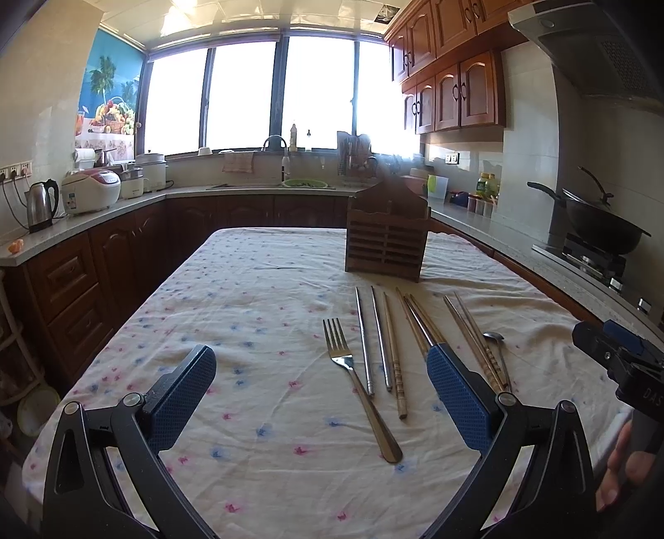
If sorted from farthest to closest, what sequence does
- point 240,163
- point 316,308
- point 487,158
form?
point 240,163
point 487,158
point 316,308

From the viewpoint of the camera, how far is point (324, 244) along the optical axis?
2.042 ft

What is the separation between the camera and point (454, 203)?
145.5 centimetres

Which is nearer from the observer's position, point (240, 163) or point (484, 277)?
point (484, 277)

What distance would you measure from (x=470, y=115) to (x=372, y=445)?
1.443m

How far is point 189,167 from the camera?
1802mm

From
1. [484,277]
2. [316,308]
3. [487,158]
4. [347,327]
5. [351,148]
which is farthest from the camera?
[351,148]

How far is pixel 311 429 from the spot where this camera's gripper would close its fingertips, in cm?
10.0

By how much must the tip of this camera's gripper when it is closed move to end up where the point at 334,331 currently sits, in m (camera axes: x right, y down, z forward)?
(0.018, 0.036, 0.171)

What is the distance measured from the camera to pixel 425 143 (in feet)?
6.547

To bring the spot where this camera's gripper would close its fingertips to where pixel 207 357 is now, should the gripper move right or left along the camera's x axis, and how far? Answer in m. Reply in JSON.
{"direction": "left", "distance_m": 0.047}

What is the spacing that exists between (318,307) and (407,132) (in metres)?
1.989

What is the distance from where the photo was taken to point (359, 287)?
0.415m

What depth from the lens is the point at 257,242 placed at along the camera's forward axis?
619 millimetres

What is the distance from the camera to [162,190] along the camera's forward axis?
62.94 inches

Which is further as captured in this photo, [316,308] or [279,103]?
[279,103]

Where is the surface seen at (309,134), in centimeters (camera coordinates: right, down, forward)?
(-7.7, -110.1, 183.5)

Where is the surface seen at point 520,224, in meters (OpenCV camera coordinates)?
(0.830, -0.198, 0.807)

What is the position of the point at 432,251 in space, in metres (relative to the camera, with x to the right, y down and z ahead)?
(0.296, -0.054, 0.623)

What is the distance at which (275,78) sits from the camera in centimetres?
171.9

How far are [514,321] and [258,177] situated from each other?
1.910m

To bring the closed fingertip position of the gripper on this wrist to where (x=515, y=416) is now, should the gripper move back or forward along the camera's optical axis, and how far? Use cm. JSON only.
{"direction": "back", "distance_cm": 8.1}

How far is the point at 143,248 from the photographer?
1.168 m

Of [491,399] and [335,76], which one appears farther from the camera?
[335,76]

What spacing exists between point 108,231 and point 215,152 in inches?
52.96

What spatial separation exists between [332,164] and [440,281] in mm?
1657

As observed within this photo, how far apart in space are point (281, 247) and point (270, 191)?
0.937 metres
